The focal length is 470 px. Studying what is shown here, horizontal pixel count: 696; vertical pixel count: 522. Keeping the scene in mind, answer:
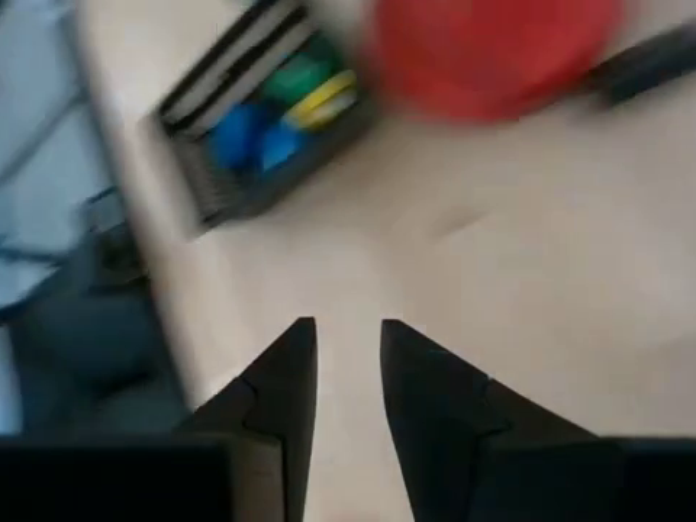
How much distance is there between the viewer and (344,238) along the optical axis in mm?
320

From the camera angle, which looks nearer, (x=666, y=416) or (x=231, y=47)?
(x=666, y=416)

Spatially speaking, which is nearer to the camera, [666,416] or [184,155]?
[666,416]

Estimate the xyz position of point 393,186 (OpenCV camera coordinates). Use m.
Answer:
(0.029, -0.048, 0.308)

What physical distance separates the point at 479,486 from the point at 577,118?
253 mm

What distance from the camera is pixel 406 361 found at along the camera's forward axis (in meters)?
0.086

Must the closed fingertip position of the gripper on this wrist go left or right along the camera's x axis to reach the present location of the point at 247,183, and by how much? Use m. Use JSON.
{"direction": "left", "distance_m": 0.079}

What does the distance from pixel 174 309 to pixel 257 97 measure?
0.185m

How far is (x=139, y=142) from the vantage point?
41.8cm

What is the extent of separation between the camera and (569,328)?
0.259 meters

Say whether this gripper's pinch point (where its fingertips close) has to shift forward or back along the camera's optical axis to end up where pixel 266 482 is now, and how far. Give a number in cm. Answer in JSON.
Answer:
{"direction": "back", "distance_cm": 6.5}

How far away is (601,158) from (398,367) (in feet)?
0.725

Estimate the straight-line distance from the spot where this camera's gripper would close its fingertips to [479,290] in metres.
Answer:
0.186

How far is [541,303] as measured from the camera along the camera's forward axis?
0.873 ft

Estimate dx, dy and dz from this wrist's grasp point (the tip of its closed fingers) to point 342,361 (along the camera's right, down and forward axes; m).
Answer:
(-0.005, 0.049, 0.205)

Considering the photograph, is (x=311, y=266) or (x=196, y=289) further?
(x=196, y=289)

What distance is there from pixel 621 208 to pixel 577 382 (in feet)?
0.304

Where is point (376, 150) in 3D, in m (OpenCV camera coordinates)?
(0.018, -0.073, 0.315)

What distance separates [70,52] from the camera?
47.7 centimetres

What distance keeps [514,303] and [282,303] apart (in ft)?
0.510

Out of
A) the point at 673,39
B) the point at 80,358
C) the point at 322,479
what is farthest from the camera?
the point at 80,358

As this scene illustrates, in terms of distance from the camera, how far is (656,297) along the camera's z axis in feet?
0.801

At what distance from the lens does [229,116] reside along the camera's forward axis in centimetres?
35.3

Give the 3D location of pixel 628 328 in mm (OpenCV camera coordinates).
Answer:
(140, 34, 248)

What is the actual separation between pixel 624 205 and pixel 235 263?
0.255 metres

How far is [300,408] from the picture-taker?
69mm

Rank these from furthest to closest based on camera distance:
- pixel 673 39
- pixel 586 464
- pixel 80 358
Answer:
pixel 80 358, pixel 673 39, pixel 586 464
